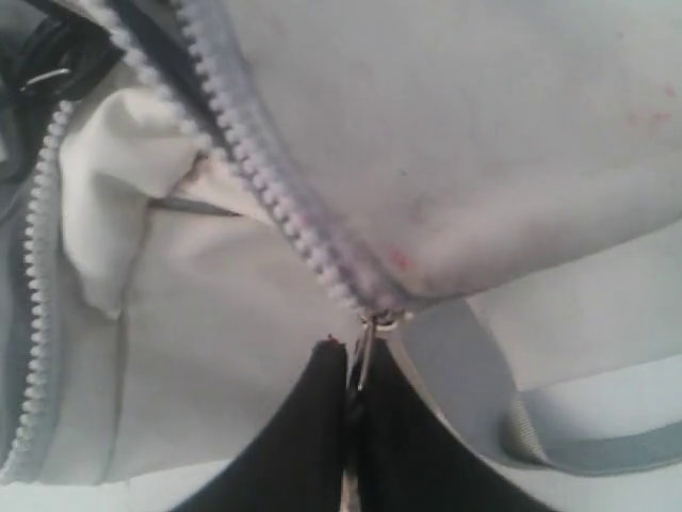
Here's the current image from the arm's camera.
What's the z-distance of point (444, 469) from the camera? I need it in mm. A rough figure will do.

69 millimetres

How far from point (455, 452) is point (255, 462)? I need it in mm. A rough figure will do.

28 millimetres

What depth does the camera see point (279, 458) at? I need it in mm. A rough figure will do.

72 millimetres

